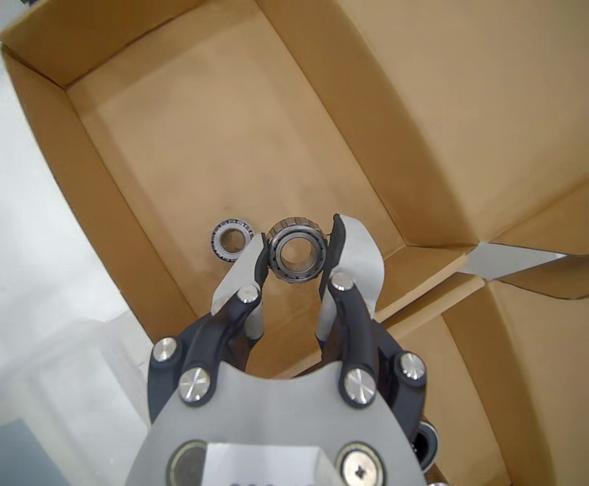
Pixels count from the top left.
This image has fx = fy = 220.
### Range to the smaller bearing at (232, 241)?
19 centimeters.

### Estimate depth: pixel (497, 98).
12 centimeters.

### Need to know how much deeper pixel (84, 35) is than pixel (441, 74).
3 centimeters.

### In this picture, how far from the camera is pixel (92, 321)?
20 centimeters.

